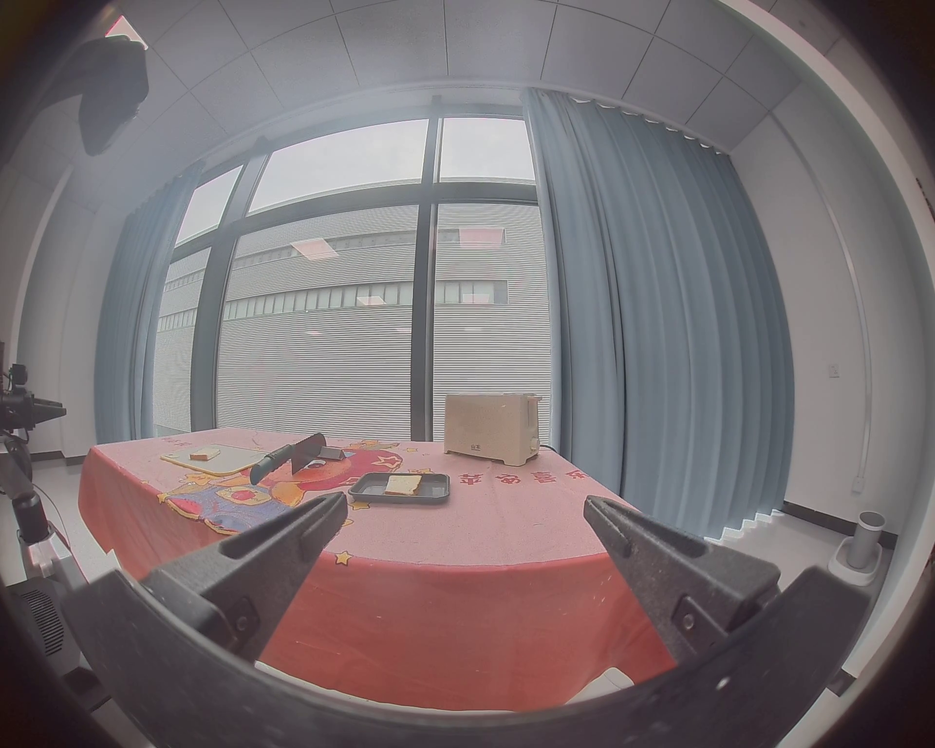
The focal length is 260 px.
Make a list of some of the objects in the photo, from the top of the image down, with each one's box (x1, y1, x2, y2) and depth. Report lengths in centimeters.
- black tray: [348, 472, 450, 505]; 39.7 cm
- bread slice: [385, 475, 422, 496]; 39.3 cm

